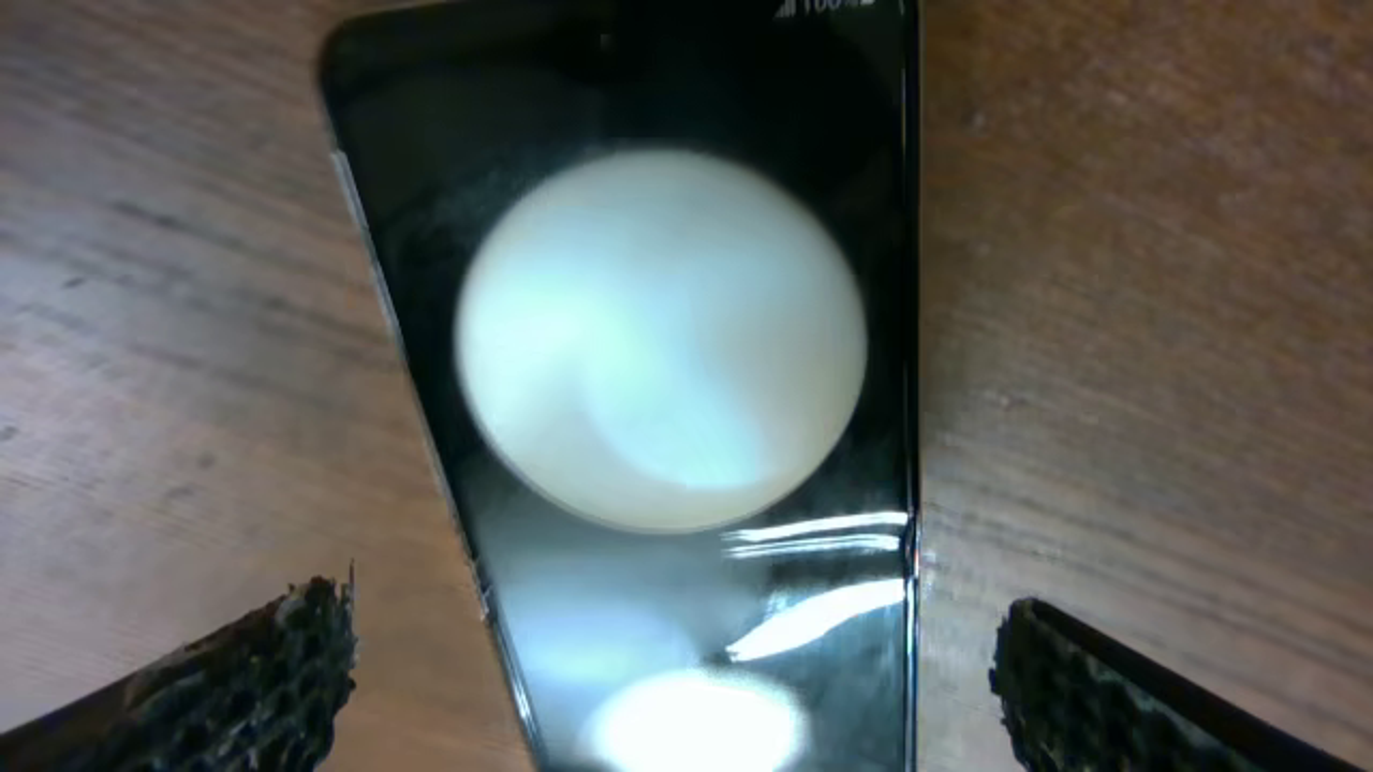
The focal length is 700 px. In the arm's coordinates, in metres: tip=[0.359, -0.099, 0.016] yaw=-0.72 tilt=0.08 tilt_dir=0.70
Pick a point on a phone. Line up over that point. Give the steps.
Phone: at (709, 646)
Going straight down, the gripper lands at: (680, 543)
Gap right in the picture ~ 0.006 m
Gap up in the picture ~ -0.023 m
Picture right, in the arm's axes = (cos(yaw), sin(yaw)) = (cos(-0.72), sin(-0.72)) = (0.752, -0.659)
Picture up, in the arm's axes = (-sin(yaw), cos(yaw)) = (0.659, 0.752)
Move = gap right * picture right + gap up * picture up = 0.006 * (0.752, -0.659) + (-0.023) * (0.659, 0.752) = (-0.011, -0.021) m
New position = tip + move = (0.359, -0.099) + (-0.011, -0.021) = (0.348, -0.120) m
Distance to move = sqrt((-0.011)**2 + (-0.021)**2) = 0.024 m
Lined up to begin with (within 0.02 m)? 0.024 >= 0.02, so no
